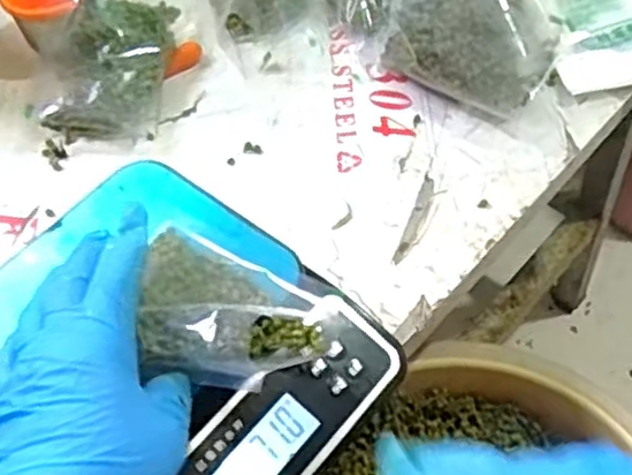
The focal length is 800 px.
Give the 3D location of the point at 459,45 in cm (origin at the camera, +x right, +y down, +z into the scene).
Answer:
(10.1, -13.4, 55.8)

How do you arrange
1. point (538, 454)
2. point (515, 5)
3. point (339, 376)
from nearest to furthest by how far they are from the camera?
point (538, 454), point (339, 376), point (515, 5)

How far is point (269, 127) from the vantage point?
595 millimetres

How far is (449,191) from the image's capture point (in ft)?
1.768

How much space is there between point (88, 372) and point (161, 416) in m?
0.038

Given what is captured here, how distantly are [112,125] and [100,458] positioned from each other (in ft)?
1.025

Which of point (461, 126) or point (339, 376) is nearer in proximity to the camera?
point (339, 376)

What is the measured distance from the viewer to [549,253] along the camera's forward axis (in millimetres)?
776

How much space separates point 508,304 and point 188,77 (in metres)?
0.357

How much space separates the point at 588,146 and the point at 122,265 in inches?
13.25

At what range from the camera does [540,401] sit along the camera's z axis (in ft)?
1.867

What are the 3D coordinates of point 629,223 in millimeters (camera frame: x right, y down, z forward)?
(405, -19, 996)

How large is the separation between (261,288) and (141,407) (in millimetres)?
104

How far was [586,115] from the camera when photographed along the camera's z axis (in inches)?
22.15

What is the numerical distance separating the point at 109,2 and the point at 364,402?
1.165ft

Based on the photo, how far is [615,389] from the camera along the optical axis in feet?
2.915

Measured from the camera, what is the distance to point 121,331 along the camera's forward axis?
1.206ft

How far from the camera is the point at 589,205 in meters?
0.774

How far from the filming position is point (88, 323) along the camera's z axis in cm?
36.6

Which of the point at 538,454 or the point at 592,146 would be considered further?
the point at 592,146

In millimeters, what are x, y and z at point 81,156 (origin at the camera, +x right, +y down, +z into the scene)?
(-164, -57, 592)

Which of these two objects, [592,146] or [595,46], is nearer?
[592,146]

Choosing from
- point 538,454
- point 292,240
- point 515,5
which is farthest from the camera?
point 515,5
